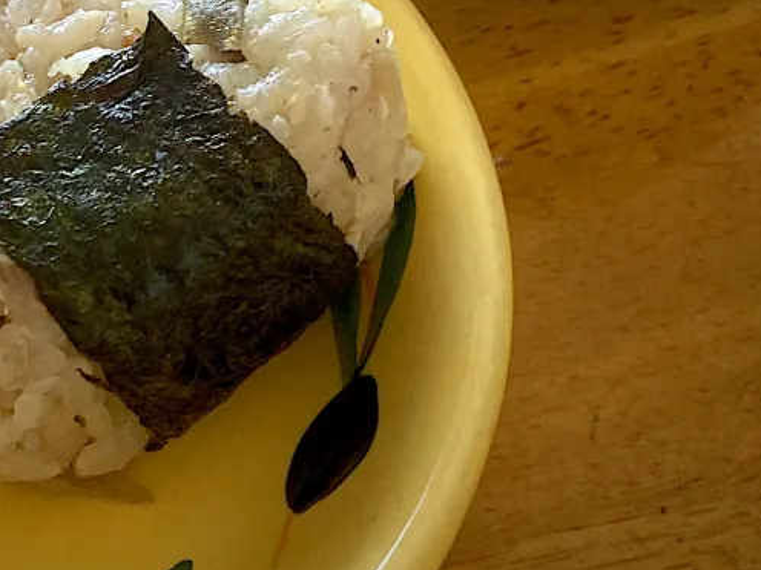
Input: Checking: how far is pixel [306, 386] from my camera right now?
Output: 11.1 in
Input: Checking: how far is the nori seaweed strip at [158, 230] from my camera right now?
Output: 10.5 in
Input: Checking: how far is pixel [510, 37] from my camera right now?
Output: 12.7 in
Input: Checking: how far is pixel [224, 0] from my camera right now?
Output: 10.9 in
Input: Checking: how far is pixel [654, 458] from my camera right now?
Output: 11.3 in
